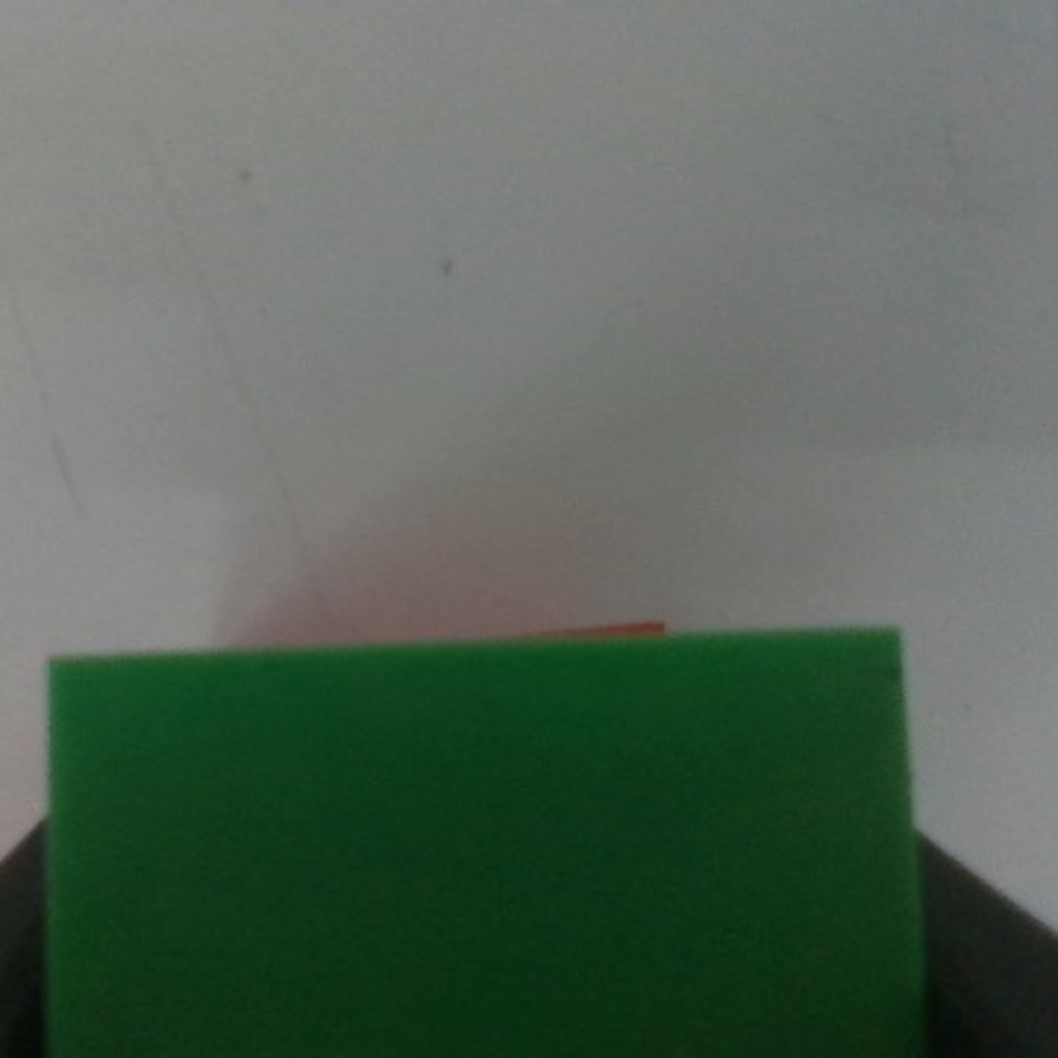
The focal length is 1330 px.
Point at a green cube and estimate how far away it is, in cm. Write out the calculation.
Pixel: (471, 853)
Edges: (48, 843), (918, 843)
Size in pixels = 918 − 48 = 870 px
Physical size ≈ 5.6 cm
Depth = focal length × physical size ÷ size in pixels = 1330 × 5.6 ÷ 870 = 8.6 cm
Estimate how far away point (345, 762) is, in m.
0.083
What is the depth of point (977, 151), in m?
0.180
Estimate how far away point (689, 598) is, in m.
0.175
